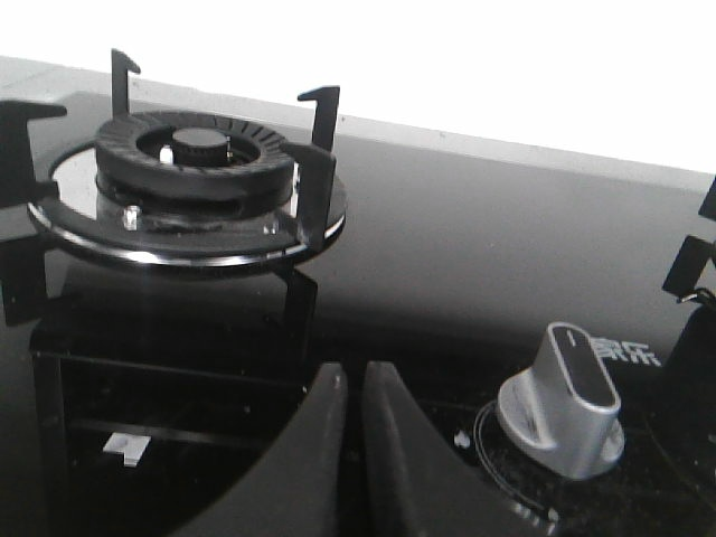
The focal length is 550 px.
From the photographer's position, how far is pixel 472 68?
0.553 m

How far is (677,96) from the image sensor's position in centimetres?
56.7

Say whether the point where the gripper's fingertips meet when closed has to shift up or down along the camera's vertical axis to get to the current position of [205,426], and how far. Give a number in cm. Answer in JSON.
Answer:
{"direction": "down", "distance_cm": 2.5}

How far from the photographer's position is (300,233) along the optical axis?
0.899ft

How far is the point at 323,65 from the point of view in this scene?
550 mm

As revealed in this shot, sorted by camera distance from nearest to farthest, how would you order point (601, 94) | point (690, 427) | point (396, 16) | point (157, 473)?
point (157, 473)
point (690, 427)
point (396, 16)
point (601, 94)

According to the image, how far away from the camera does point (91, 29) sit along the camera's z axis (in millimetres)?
535

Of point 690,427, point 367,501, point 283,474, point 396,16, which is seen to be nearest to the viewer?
point 283,474

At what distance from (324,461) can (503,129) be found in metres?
0.551

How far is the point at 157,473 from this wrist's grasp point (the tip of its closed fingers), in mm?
80

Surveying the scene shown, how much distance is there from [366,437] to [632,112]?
0.577m

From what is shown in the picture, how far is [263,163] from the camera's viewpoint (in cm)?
30.0

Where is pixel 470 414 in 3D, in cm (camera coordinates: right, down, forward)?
(4.1, 6.1, 20.2)

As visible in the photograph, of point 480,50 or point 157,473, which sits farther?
point 480,50

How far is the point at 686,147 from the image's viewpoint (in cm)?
59.3

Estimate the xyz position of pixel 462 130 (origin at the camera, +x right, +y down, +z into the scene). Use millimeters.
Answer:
(110, -122, 582)

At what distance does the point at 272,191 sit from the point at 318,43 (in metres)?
0.292

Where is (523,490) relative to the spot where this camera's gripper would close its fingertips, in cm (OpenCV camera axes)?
(5.2, 4.4, 5.8)

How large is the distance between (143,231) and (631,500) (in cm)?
22.7

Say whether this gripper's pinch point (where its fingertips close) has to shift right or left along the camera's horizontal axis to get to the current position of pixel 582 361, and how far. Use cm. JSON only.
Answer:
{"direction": "right", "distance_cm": 7.2}

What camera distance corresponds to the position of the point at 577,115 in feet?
1.889

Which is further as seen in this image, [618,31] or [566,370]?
[618,31]

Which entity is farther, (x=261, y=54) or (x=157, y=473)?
(x=261, y=54)

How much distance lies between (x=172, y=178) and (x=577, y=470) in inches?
8.37

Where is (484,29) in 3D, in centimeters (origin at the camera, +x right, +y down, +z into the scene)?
(12.2, -20.9, 53.6)

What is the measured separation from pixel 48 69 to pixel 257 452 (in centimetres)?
50.1

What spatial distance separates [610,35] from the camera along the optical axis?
21.21 inches
